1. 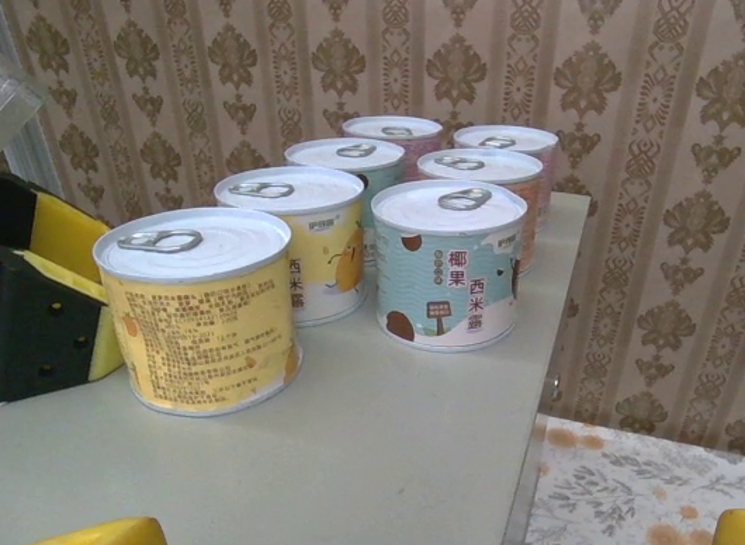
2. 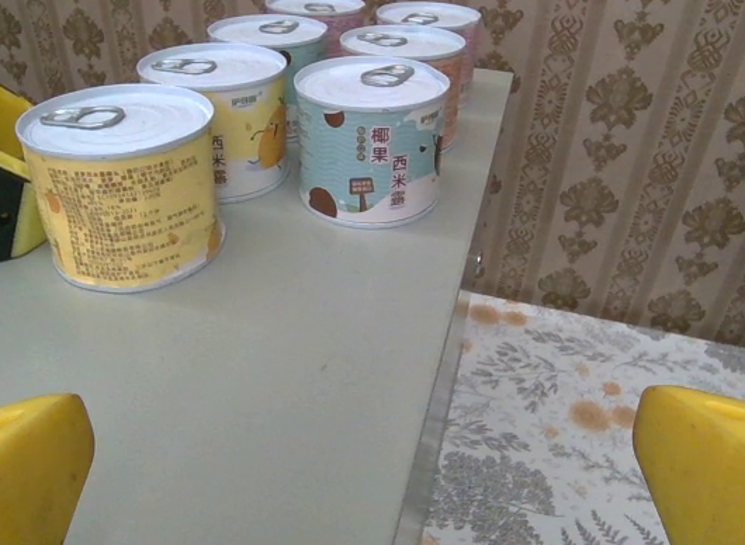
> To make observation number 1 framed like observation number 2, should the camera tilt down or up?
Down
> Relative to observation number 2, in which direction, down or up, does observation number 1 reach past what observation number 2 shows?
Up
